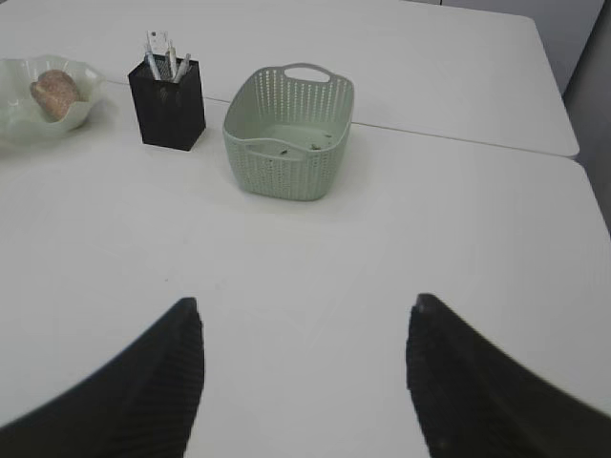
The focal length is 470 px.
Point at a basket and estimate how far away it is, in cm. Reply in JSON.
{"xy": [287, 124], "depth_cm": 74.5}
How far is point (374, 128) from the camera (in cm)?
75.0
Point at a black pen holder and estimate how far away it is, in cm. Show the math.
Location: (168, 107)
Endpoints: (162, 56), (172, 147)
Apparent size = sqrt((172 - 162)^2 + (147 - 56)^2) = 92 px
Actual size: about 12.7 cm
Distance from the camera = focal length * actual size / apparent size = 470 * 12.7 / 92 = 64.9 cm
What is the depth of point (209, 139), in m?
0.708
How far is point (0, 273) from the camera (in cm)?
49.9
